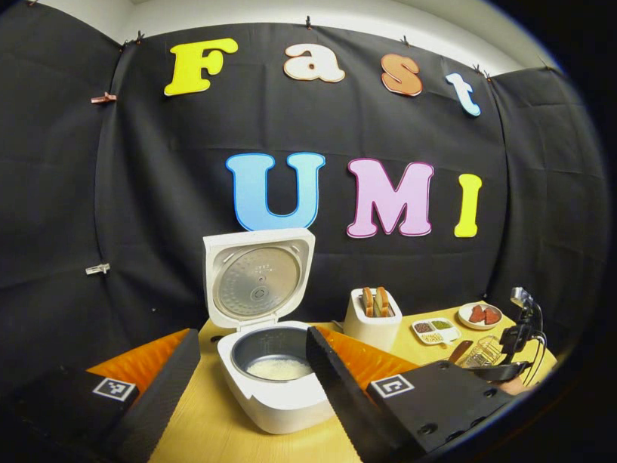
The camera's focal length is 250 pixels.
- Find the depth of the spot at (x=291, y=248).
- Around 19.4 inches
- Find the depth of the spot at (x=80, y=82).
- Around 15.2 inches
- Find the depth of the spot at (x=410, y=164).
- Around 32.2 inches
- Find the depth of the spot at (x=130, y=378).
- Around 2.6 inches
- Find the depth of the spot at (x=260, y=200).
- Around 30.2 inches
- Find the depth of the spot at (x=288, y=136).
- Around 29.4 inches
